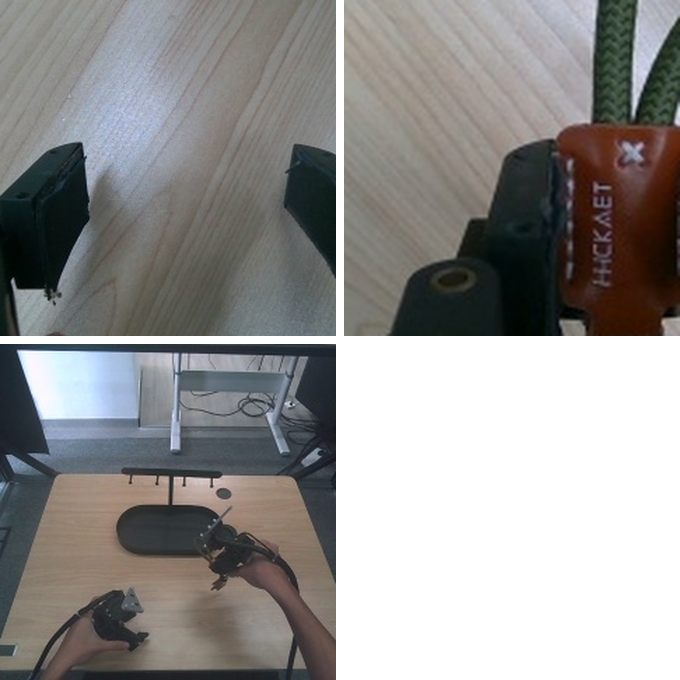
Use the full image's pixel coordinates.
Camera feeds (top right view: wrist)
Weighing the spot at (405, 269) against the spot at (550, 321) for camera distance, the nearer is the spot at (550, 321).
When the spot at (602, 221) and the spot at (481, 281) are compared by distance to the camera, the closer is the spot at (481, 281).
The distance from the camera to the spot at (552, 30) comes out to 8.3 inches.
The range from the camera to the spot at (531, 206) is 3.2 inches.
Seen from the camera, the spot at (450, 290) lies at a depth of 2.8 inches.
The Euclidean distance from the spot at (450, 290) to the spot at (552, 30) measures 6.2 inches.
